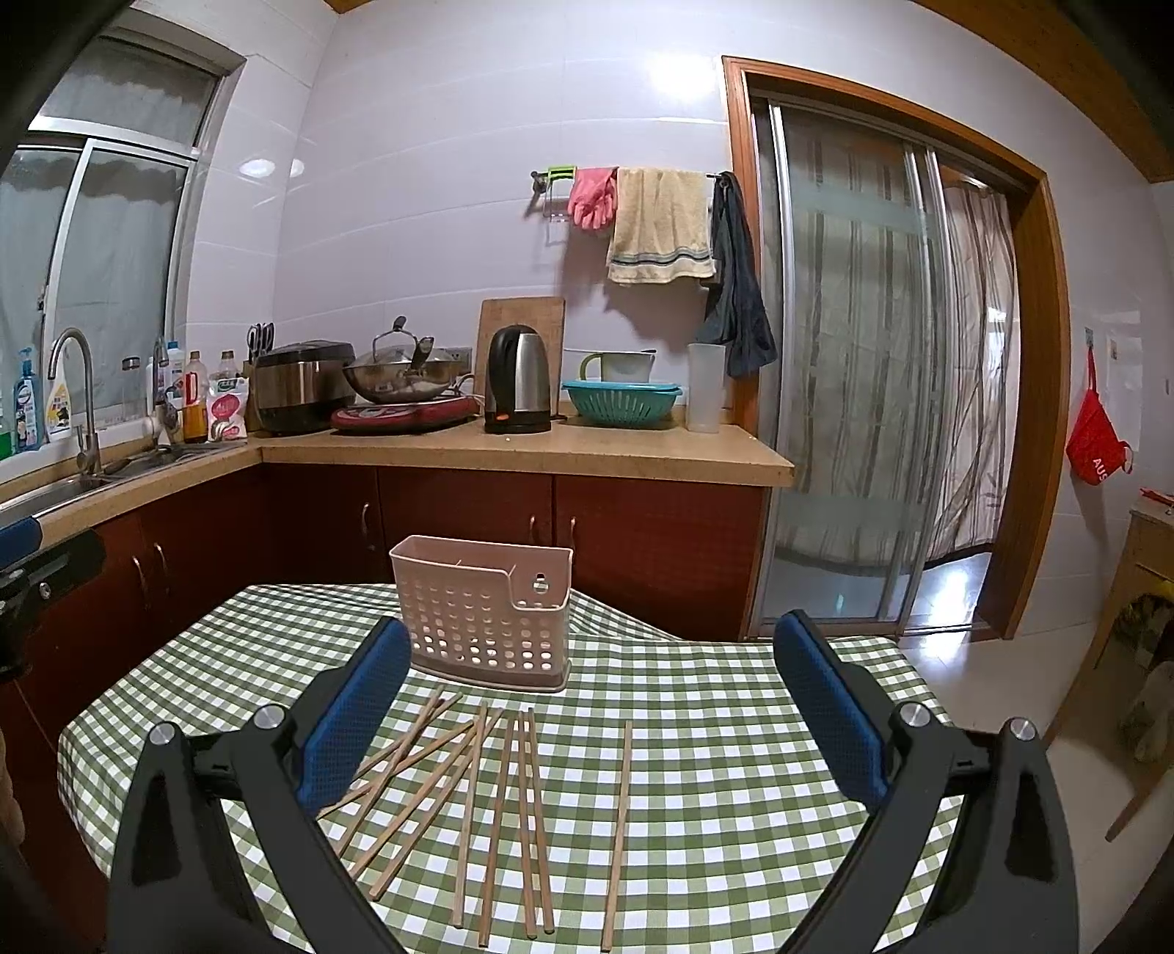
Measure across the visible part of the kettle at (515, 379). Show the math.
True size: about 13.5 cm
Endpoints: (486, 379), (549, 379)
Size in pixels = 549 - 486 = 63 px
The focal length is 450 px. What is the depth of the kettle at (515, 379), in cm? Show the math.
Distance from the camera = focal length * true size / size in pixels = 450 * 13.5 / 63 = 96.4 cm
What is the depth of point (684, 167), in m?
1.07
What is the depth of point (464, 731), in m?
0.38
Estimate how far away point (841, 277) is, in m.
1.32
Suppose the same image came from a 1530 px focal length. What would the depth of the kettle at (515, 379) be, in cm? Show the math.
Distance from the camera = focal length * true size / size in pixels = 1530 * 13.5 / 63 = 327.9 cm
